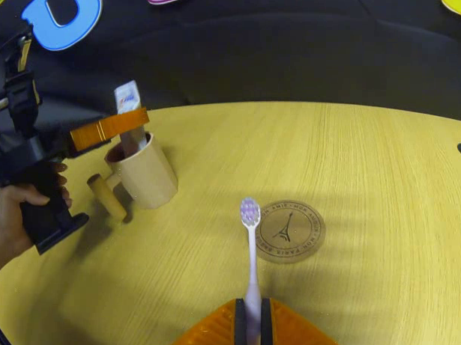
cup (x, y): (152, 176)
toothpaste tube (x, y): (127, 97)
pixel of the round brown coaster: (291, 230)
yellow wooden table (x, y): (399, 259)
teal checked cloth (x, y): No teal checked cloth visible.
